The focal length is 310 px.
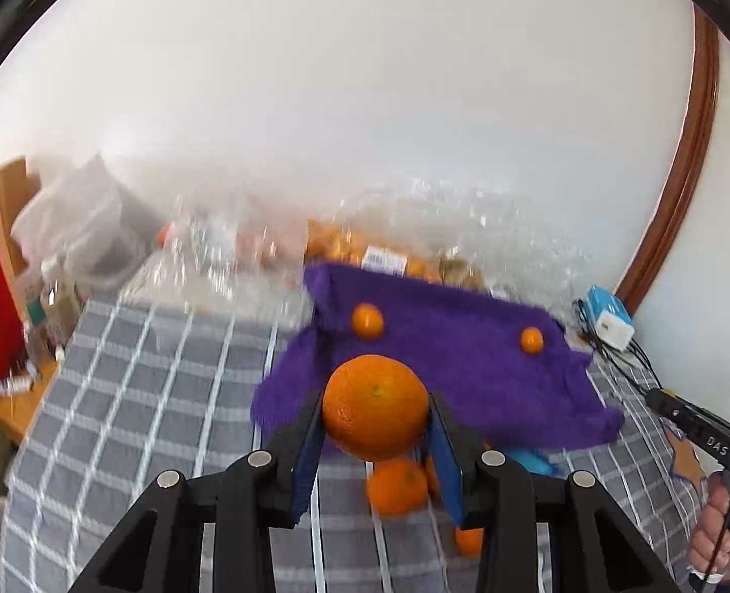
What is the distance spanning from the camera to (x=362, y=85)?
38.1 cm

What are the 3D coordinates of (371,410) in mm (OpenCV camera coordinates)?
(2, 36, 96)

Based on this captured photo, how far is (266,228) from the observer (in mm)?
351

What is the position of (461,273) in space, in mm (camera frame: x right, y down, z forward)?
(138, -34, 436)

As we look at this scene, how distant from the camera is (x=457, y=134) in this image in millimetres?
426

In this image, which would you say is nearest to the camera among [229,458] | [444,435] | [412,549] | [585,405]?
[444,435]

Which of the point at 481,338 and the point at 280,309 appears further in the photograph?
the point at 481,338

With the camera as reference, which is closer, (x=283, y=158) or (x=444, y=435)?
(x=444, y=435)

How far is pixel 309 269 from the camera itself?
347mm

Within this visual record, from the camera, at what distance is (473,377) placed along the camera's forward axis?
1.001 feet

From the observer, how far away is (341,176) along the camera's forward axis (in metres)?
0.46

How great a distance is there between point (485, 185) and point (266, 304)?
15.44 inches

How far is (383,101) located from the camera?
39.7 centimetres

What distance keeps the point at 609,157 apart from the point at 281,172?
1.996 feet

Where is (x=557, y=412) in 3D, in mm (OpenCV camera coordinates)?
(215, 126, 282)

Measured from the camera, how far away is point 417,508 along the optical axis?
170 mm

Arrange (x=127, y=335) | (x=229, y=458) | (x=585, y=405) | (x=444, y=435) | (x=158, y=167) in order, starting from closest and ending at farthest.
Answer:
(x=444, y=435)
(x=229, y=458)
(x=127, y=335)
(x=585, y=405)
(x=158, y=167)

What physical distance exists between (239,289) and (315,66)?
0.34 meters

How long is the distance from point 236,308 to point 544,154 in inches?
20.84

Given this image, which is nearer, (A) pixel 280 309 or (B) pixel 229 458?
(B) pixel 229 458

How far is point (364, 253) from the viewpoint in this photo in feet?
1.38

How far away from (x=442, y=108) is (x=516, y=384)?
39.8cm

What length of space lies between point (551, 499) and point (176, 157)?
579 mm
